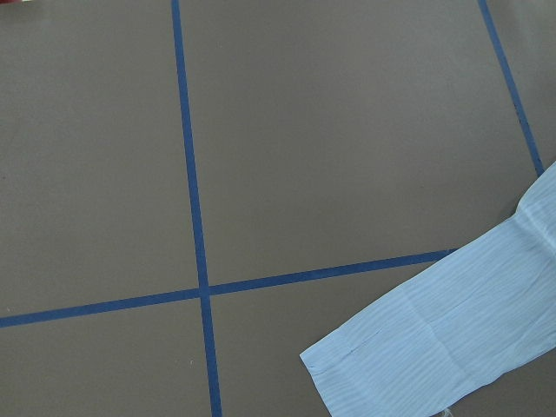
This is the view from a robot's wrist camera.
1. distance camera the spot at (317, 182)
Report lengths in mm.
The spot at (317, 182) sits about 460 millimetres away.
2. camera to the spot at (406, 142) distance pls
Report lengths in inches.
Looks like 18.7 inches.
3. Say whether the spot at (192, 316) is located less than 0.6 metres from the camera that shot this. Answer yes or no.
Yes
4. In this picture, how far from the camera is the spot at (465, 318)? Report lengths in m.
0.424 metres or so.
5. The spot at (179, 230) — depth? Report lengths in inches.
The spot at (179, 230) sits about 17.4 inches away.
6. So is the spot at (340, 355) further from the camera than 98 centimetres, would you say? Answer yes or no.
No
